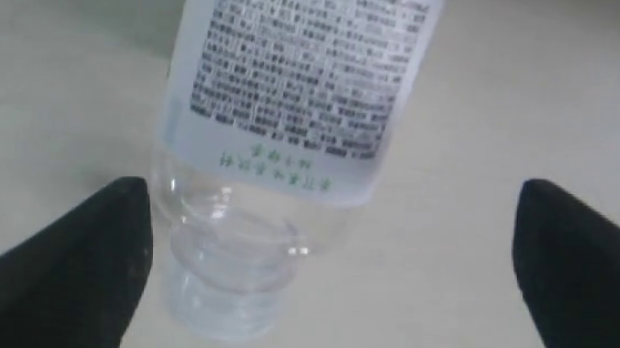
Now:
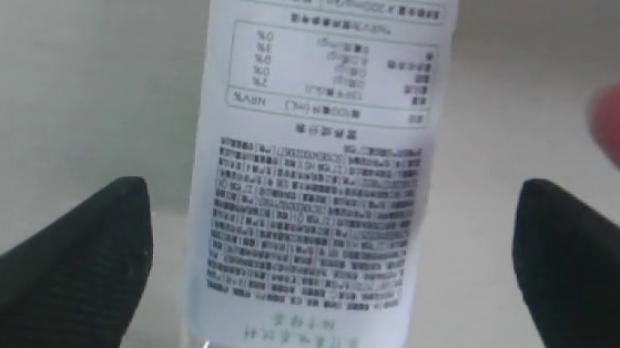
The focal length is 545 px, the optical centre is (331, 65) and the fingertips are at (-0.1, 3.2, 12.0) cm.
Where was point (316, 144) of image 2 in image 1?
out of view
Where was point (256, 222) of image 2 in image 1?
[251, 50]
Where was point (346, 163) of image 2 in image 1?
[353, 4]
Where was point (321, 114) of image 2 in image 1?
out of view
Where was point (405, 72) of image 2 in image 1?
out of view
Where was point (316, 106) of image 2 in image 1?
out of view
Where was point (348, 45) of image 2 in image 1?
out of view
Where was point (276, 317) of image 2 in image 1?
[255, 149]
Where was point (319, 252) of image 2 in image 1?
[309, 91]
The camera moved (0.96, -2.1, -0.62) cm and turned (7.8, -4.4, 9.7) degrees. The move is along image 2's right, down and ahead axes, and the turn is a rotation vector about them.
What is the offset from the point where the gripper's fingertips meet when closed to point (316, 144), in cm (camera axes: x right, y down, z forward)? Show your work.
Match in image 1: out of view, so can't triangulate
Depth by eye ≈ 12.3 cm
Right of the camera = (x - centre x) * depth / focal length = (316 - 331) * 12.3 / 545 = -0.3 cm
Down from the camera = (y - centre y) * depth / focal length = (144 - 65) * 12.3 / 545 = 1.8 cm
Offset = (right, down, depth) - fingertips = (-0.3, 1.8, 12.3) - (-0.1, 3.2, 12.0) = (-0.2, -1.4, 0.3) cm
Is that point where the fingertips would close? maybe
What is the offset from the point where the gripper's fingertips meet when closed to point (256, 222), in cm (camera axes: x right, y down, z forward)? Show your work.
Match in image 1: (251, 50)
Lens distortion: small
With the camera's turn undone = (251, 50) rotated by (-7.8, 4.4, -9.7) degrees = (298, 134)
Shift in y = 134 - 222 = -88 px
Pixels from centre = 134 - 65 = 69 px
Depth = (focal length * move down - pixels from centre * move ahead) / shift = (545 * (-2.1) - 69 * (-0.62)) / (-88) = (-1144.5 - (-42.78)) / (-88) = -1101.72 / (-88) = 12.5 cm
Right of the camera = (x - centre x) * depth / focal length = (256 - 331) * 12.5 / 545 = -1.7 cm
Down from the camera = (y - centre y) * depth / focal length = (222 - 65) * 12.5 / 545 = 3.6 cm
Offset = (right, down, depth) - fingertips = (-1.7, 3.6, 12.5) - (-0.1, 3.2, 12.0) = (-1.6, 0.4, 0.5) cm
Is that point where the fingertips would close? yes
